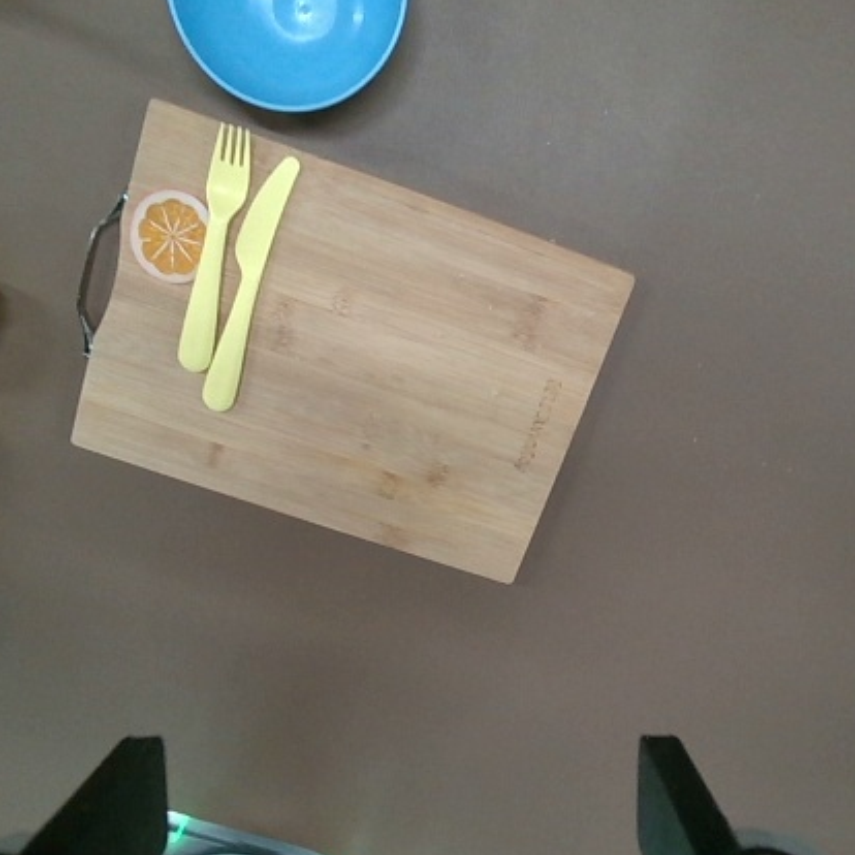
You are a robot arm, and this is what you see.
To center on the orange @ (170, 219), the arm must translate left.
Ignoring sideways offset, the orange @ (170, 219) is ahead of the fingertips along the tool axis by 14 in.
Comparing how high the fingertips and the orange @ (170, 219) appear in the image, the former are lower.
